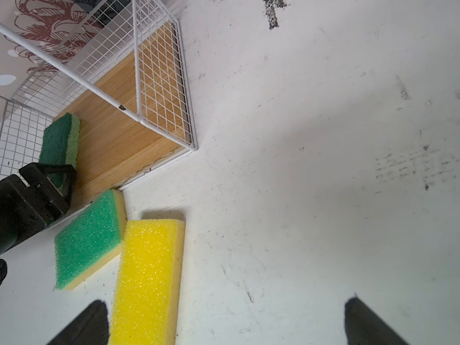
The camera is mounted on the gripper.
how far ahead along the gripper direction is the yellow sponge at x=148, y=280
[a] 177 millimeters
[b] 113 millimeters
[b]
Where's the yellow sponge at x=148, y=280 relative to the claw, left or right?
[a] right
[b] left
[b]
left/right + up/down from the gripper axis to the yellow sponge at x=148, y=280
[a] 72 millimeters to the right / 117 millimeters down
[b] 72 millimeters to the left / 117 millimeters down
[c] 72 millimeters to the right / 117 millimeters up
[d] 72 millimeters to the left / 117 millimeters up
[b]
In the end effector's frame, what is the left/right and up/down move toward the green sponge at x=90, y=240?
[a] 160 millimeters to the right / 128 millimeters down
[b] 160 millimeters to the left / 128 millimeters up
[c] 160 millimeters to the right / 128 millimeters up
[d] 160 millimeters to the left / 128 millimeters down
[d]
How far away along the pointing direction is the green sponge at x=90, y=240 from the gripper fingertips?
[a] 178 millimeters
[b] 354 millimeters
[a]
